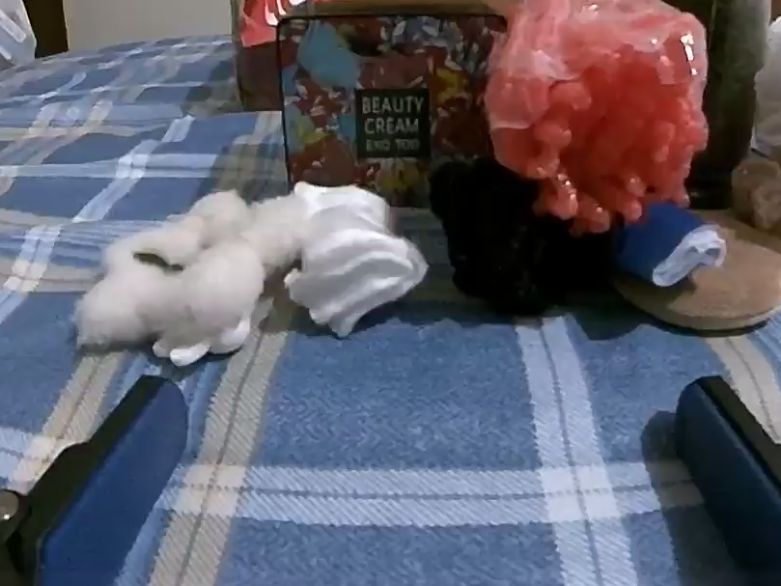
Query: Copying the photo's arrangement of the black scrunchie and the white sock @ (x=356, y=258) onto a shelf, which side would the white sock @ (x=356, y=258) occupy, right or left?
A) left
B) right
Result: A
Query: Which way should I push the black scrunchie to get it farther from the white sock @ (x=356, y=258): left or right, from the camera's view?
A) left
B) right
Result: B
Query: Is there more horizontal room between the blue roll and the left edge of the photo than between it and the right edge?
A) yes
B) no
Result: A
